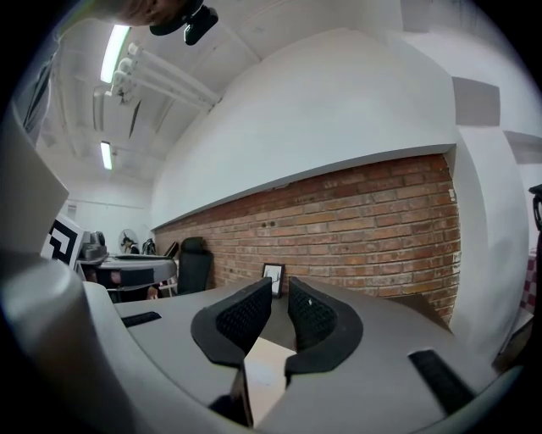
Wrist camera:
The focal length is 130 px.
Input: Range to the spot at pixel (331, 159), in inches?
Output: 20.2 inches
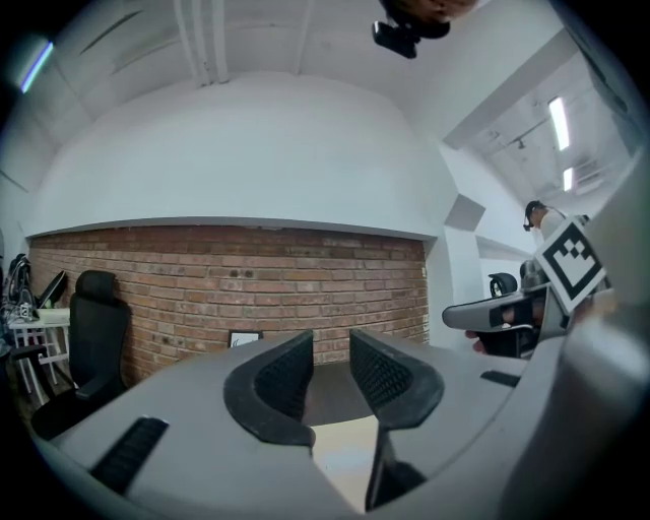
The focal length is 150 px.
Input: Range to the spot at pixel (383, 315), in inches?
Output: 30.7 inches
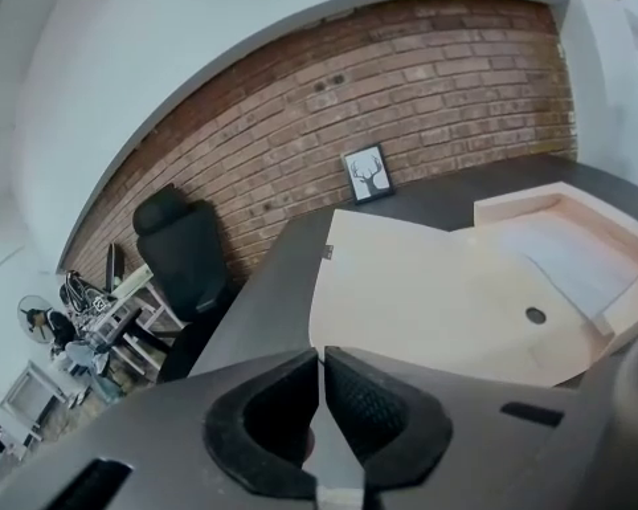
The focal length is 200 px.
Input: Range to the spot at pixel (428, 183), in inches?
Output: 25.1 inches
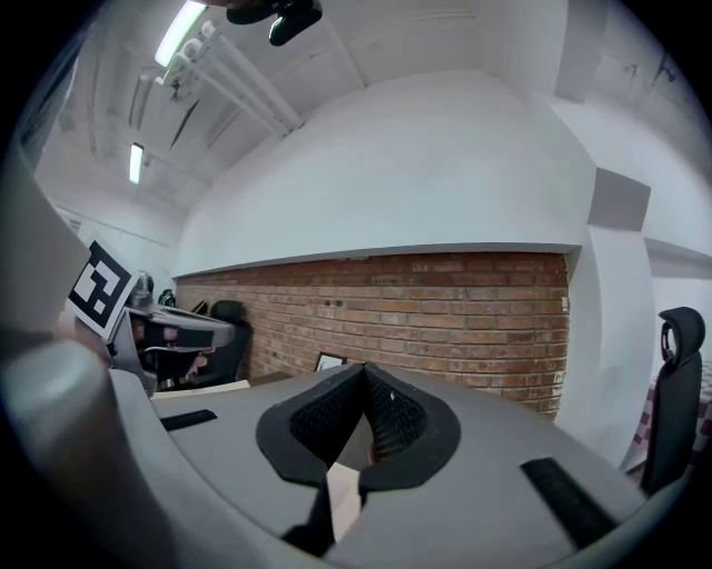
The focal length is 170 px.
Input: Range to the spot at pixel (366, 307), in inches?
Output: 30.2 inches
